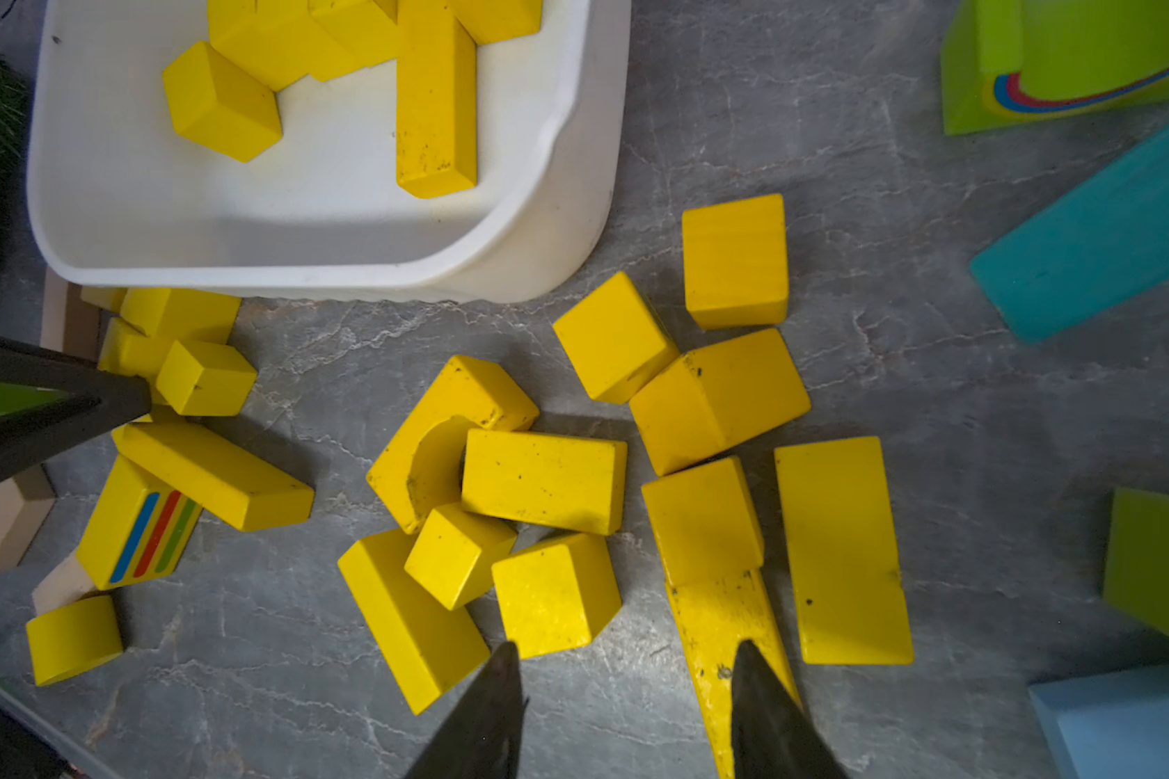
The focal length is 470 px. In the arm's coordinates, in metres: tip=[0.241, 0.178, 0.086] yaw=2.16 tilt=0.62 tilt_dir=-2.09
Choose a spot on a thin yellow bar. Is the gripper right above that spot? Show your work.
Thin yellow bar: pixel (709, 620)
Spot straight below the gripper: (680, 590)
Offset right in the image ~ 0.009 m
Offset up in the image ~ -0.007 m
Image right, in the arm's axes = (cos(yaw), sin(yaw)) = (cos(2.16), sin(2.16)) = (-0.556, 0.831)
Image up, in the arm's axes = (-sin(yaw), cos(yaw)) = (-0.831, -0.556)
Move = offset right * image right + offset up * image up = 0.009 * (-0.556, 0.831) + (-0.007) * (-0.831, -0.556) = (0.001, 0.011) m
Goal = tip + move = (0.241, 0.178) + (0.001, 0.011) = (0.242, 0.189) m
Distance to move = sqrt(0.001**2 + 0.011**2) = 0.011 m
Lined up (within 0.02 m)? 0.011 < 0.02, so yes
